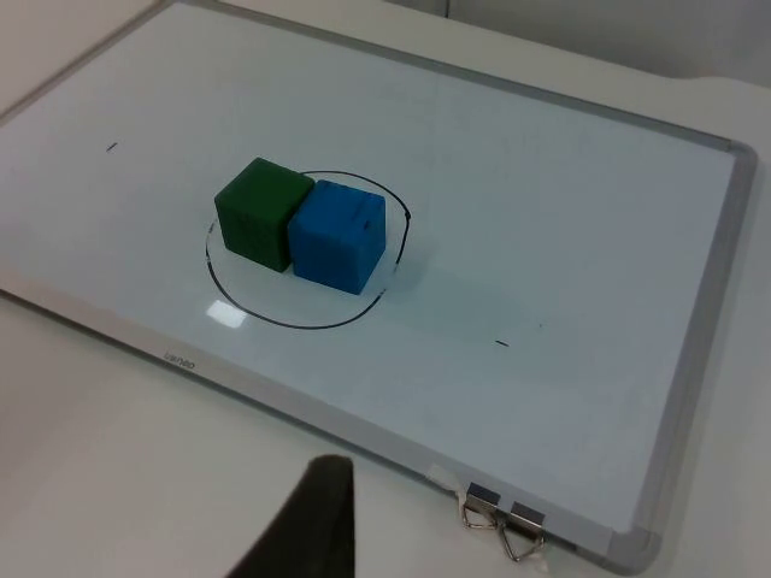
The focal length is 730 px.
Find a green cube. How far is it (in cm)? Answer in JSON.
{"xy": [263, 211], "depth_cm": 47.7}
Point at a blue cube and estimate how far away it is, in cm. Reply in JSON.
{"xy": [339, 236], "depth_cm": 46.1}
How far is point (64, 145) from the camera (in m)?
0.60
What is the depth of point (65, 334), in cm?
48.0
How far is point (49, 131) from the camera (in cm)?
61.2
